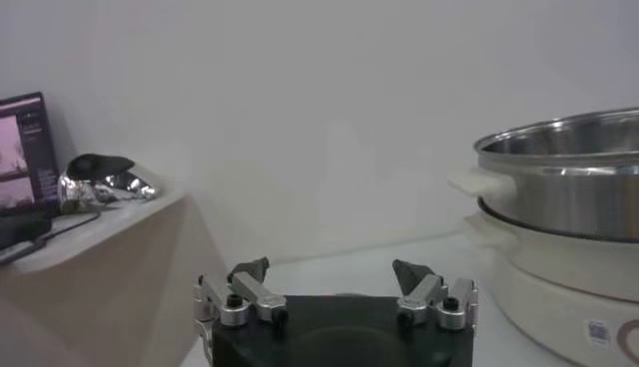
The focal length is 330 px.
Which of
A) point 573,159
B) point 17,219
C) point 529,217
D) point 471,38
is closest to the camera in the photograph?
point 573,159

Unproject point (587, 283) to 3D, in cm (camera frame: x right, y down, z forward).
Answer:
(24.1, 8.9, 29.4)

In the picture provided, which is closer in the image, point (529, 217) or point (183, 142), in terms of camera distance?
point (529, 217)

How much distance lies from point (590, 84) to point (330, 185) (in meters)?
0.524

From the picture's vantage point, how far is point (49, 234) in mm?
476

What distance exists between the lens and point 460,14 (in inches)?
23.65

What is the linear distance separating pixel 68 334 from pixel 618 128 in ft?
4.043

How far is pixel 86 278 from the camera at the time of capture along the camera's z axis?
806 millimetres

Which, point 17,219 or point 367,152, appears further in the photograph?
point 367,152

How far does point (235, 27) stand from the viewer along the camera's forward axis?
64.1cm

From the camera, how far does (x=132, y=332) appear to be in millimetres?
829

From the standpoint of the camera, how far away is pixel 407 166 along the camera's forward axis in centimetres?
67.0

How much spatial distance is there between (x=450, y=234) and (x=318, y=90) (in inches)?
15.75

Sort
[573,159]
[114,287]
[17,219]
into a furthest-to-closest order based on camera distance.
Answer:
[114,287], [17,219], [573,159]

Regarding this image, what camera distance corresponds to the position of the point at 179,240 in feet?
2.486

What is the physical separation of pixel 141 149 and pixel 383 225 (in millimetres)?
553

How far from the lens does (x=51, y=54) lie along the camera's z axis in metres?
0.682

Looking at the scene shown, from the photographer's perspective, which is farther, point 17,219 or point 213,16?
point 213,16

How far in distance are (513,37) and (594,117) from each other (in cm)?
23.6

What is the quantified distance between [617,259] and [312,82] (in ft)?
1.754

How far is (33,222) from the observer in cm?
49.3

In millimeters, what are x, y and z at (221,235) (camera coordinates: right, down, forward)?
(-227, 115, 745)

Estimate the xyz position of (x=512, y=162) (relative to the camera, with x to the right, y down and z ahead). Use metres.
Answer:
(0.188, -0.023, 0.321)
